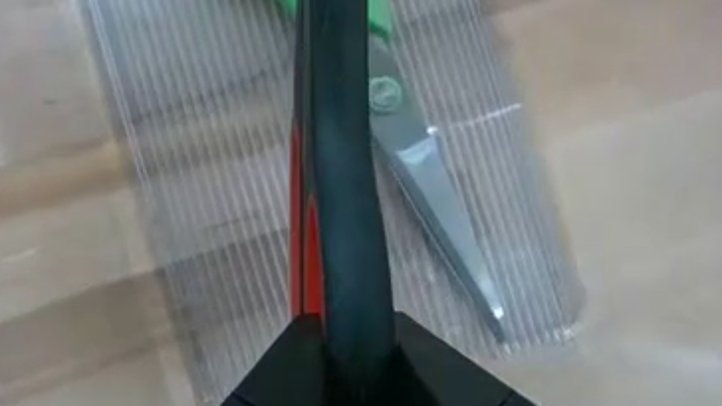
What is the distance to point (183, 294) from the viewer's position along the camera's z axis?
190 millimetres

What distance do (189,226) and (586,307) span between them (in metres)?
0.128

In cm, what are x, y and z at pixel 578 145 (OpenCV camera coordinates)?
(6.9, -1.8, 21.5)

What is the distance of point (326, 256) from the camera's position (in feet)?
0.304

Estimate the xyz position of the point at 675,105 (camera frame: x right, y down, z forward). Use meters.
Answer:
(0.102, -0.031, 0.222)

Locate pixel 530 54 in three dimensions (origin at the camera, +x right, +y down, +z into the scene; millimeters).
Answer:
(54, -48, 215)

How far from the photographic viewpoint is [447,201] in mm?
206

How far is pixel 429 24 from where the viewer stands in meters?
0.210

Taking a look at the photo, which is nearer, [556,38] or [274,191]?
[274,191]

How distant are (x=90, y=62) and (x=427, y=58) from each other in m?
0.105

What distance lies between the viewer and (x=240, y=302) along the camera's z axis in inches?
7.59

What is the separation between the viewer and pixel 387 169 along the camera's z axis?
0.203 m

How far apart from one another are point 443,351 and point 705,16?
0.188 metres

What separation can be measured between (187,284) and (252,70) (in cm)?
6.9

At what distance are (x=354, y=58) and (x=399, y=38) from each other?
11.0cm

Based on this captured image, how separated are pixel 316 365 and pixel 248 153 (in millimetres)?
123

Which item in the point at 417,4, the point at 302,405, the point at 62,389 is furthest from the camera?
the point at 417,4

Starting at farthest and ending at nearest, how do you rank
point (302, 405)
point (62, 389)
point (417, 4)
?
point (417, 4)
point (62, 389)
point (302, 405)

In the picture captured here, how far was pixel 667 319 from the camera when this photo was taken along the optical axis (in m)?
0.216

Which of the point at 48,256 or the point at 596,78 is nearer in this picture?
the point at 48,256

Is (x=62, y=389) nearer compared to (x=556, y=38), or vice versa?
(x=62, y=389)

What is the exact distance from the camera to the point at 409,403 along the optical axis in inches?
3.20

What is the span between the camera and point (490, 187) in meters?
0.209
